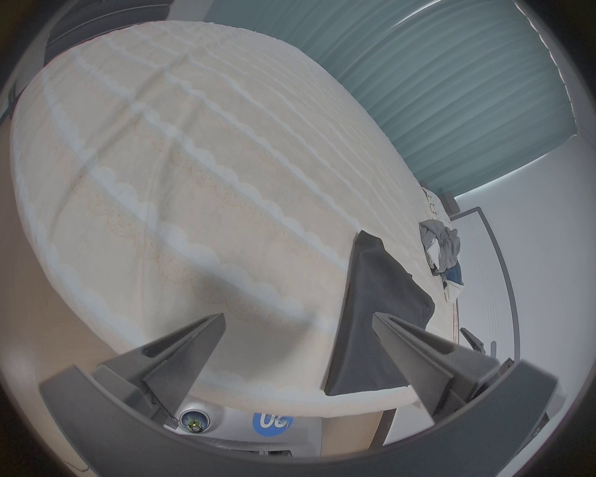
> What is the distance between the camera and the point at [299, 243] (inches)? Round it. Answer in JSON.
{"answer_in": 7}
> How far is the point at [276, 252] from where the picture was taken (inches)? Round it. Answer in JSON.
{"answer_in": 6}
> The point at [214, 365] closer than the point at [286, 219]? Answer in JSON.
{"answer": true}
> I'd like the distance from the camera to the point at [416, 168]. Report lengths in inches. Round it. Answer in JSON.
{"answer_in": 52}
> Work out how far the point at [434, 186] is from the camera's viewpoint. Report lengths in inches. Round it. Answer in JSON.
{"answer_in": 55}
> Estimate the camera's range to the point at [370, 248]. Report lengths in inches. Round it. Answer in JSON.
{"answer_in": 8}
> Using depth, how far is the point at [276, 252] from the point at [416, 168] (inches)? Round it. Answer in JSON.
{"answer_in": 73}
